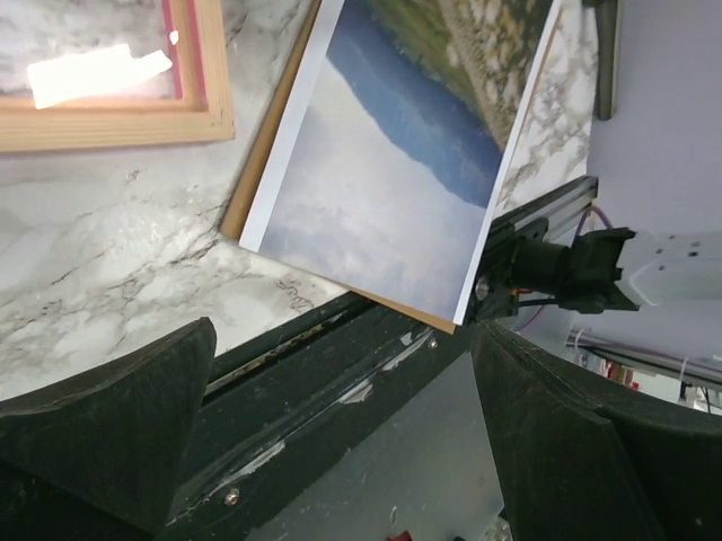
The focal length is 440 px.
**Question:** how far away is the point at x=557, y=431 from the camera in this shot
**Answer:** It's 8 centimetres away.

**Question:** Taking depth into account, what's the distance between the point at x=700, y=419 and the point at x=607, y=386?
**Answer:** 2 centimetres or so.

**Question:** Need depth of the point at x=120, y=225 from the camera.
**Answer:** 22 centimetres or so.

